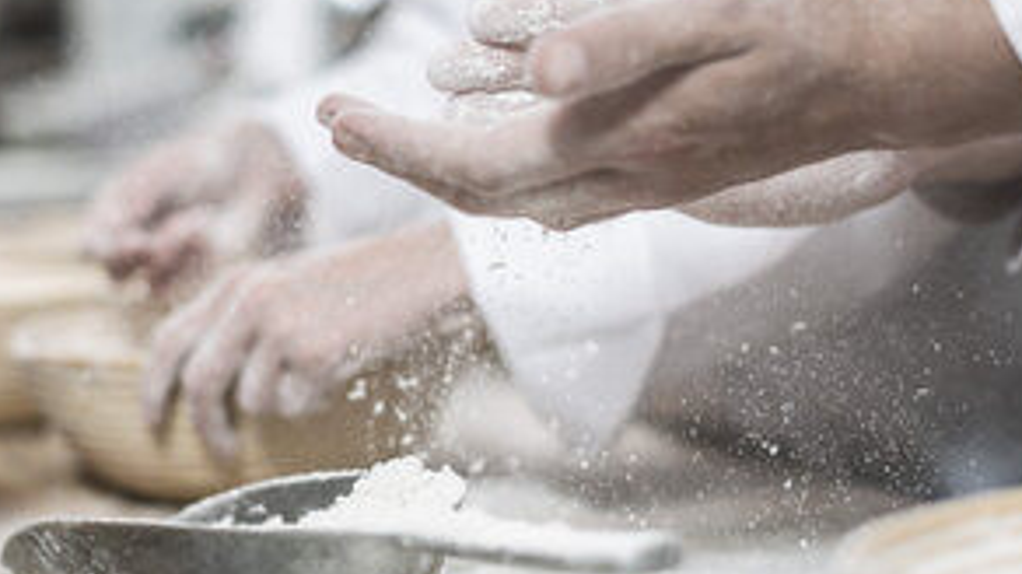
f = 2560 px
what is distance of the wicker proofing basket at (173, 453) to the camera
It's roughly 44.2 in from the lens.
